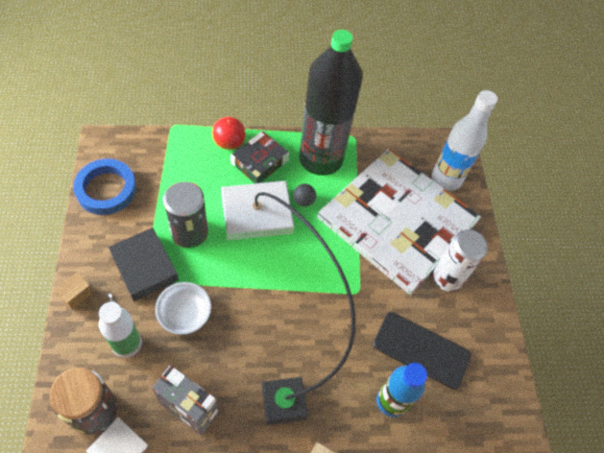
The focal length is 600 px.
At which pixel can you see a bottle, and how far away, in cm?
(401, 390), 84.6 cm

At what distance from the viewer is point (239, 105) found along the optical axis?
206.8 cm

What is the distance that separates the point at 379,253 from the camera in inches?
41.63

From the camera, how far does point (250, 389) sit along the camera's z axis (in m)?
0.95

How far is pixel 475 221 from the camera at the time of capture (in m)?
1.10

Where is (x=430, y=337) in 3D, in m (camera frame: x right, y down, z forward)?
(0.210, 0.181, 1.006)

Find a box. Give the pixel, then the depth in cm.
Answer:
(398, 219), 109.4 cm

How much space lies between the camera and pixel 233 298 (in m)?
1.02

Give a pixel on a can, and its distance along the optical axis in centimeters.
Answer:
(460,260), 95.6 centimeters

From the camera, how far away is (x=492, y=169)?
2.01m

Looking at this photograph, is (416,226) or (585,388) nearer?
(416,226)

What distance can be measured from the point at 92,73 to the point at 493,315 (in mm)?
1642

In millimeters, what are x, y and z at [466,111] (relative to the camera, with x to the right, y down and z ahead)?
(575, -403, 2127)

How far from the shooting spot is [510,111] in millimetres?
2142

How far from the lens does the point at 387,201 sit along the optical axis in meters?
1.11

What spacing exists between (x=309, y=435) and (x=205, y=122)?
1.33 metres

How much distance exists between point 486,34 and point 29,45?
170.8 centimetres

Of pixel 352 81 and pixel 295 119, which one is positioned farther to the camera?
pixel 295 119

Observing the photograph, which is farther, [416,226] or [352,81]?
[416,226]

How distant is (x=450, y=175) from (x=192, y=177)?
0.48 meters

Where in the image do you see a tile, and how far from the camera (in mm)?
(117, 448), 888 mm
